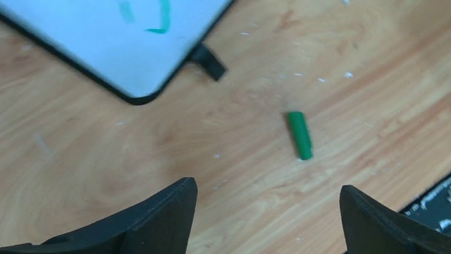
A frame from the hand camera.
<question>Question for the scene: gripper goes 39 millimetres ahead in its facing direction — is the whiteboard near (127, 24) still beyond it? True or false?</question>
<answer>True.</answer>
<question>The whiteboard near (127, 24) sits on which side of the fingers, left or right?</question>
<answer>left</answer>
